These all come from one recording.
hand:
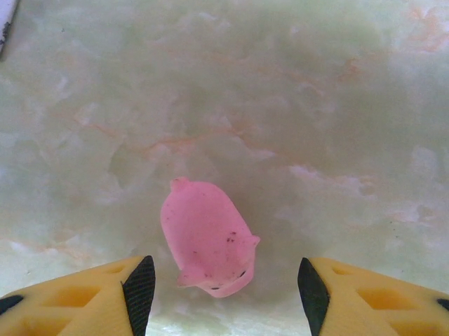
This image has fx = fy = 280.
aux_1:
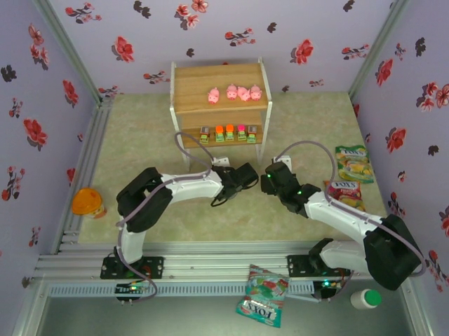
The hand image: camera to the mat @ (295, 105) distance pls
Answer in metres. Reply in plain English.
It's roughly 0.134 m from the lens.

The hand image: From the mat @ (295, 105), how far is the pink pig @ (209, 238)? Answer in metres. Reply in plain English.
approx 0.077 m

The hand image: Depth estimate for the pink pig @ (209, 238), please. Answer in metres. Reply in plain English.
0.100 m or so.

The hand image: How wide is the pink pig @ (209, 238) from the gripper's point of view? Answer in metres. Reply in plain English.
I'd estimate 0.036 m.

